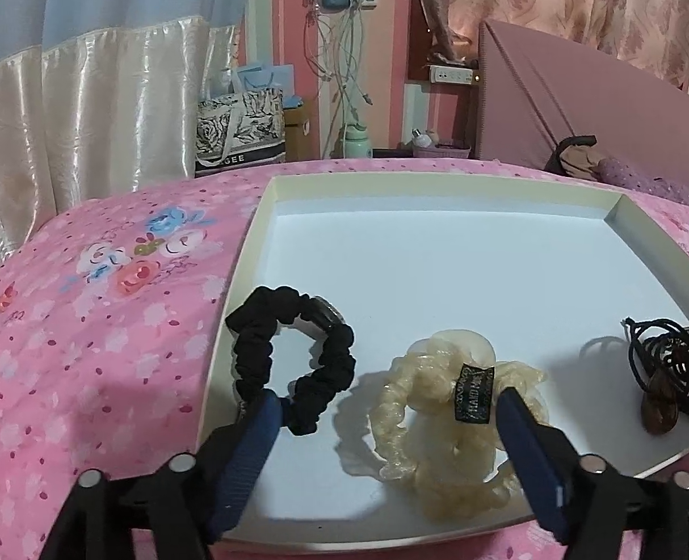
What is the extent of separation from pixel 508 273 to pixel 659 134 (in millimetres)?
1543

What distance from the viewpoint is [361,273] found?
21.6 cm

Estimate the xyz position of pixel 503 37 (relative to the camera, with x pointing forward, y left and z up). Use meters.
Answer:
(0.848, -0.477, 0.803)

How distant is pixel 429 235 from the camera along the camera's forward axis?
24.7 centimetres

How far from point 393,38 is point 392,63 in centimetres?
9.1

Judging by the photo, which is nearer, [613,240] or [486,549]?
[486,549]

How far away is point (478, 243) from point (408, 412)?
5.75 inches

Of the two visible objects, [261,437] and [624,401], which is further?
[624,401]

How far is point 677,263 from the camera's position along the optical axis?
0.19 metres

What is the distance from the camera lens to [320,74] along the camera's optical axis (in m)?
1.02

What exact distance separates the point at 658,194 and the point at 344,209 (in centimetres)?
106.5

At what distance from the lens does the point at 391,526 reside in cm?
10.2

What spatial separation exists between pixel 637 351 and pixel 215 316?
25.1cm

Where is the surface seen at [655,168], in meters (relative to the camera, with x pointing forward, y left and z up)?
(1.004, -1.303, 0.520)

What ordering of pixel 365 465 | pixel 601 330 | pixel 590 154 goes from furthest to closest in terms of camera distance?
pixel 590 154
pixel 601 330
pixel 365 465

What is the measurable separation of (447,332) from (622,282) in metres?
0.16

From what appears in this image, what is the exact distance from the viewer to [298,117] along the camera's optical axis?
0.90 meters

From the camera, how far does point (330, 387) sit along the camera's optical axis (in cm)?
14.6

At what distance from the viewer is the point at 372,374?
0.16m

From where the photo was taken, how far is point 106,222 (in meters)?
0.29

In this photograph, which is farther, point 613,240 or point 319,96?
point 319,96

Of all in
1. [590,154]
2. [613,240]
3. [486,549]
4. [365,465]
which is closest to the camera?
[486,549]

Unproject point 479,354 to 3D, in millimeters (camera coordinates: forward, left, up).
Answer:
(146, -60, -33)
